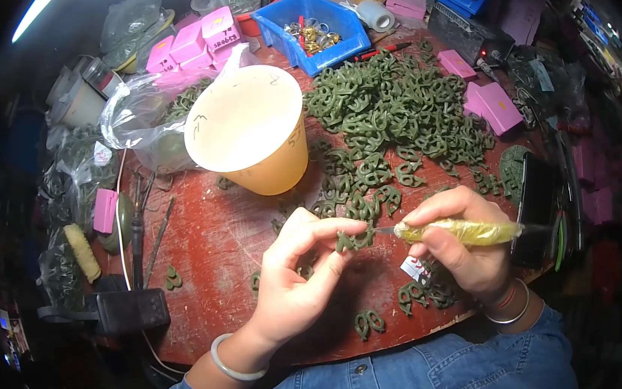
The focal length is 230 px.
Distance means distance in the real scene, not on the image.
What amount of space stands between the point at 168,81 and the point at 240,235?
257 mm

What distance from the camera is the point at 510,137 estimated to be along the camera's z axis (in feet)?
0.907

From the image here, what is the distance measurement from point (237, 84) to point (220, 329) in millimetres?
307

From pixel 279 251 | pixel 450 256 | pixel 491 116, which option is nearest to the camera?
pixel 450 256

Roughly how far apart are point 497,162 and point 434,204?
0.243m

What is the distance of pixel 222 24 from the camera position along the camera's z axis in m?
0.233

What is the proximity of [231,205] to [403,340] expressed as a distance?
285 mm

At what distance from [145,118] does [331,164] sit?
27.4 centimetres

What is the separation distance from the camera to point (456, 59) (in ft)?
0.985

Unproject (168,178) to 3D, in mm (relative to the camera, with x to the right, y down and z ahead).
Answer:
(-232, -29, 323)

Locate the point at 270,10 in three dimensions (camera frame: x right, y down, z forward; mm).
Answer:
(-79, -333, 314)

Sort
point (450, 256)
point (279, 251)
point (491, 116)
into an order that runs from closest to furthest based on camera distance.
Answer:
1. point (450, 256)
2. point (279, 251)
3. point (491, 116)

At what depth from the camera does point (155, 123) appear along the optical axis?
325 mm

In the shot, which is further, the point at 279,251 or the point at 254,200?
the point at 254,200

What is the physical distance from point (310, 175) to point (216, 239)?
0.492ft

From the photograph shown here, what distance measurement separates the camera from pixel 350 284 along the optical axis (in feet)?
0.841

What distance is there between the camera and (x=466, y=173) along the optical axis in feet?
0.888

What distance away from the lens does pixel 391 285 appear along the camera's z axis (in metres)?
0.248

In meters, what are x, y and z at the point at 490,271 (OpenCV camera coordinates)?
(0.137, 0.058, 0.130)

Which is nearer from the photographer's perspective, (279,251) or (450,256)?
(450,256)

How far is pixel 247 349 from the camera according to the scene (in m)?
0.179

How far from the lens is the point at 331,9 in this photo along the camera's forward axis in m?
0.297

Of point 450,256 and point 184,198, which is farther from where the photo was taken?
point 184,198
